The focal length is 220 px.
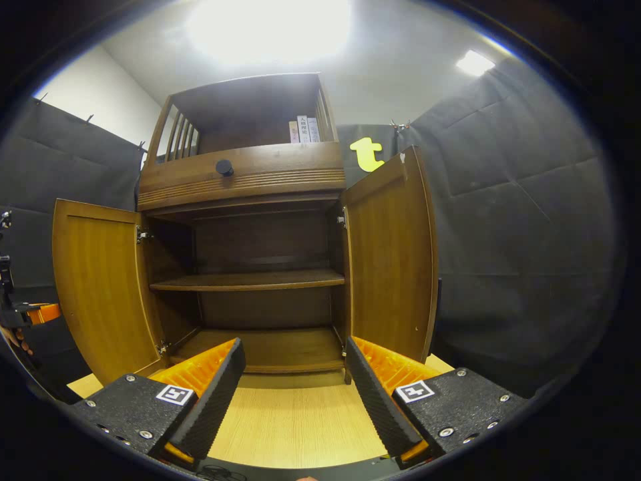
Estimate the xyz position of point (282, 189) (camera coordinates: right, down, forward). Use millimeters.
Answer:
(-85, -134, 478)

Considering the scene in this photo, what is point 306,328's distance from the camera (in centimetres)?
84.3

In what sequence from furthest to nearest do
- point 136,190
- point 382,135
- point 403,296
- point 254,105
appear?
1. point 382,135
2. point 136,190
3. point 254,105
4. point 403,296

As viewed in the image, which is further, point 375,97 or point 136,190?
point 375,97

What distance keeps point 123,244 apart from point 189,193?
0.750ft

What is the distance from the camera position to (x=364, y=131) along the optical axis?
1331 mm

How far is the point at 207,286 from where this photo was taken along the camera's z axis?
1.503ft

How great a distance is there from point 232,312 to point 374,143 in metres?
1.439

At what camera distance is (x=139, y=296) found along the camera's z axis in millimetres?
396

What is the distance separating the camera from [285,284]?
48.4 cm

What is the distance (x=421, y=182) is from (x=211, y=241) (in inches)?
31.18

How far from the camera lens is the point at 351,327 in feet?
1.614

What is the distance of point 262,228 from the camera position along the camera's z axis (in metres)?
0.805

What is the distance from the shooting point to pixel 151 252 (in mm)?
474

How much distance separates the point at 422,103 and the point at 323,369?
1.966 metres

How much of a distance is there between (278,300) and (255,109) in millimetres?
934

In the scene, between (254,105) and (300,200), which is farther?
(254,105)

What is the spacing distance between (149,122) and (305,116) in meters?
1.712

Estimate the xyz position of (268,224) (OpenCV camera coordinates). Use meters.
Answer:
(-0.201, -0.069, 0.807)

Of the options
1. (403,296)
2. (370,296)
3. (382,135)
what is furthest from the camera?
(382,135)

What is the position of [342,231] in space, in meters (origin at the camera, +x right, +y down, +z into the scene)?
(0.055, -0.025, 0.534)

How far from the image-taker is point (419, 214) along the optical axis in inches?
9.82

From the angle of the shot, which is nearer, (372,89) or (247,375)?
(247,375)
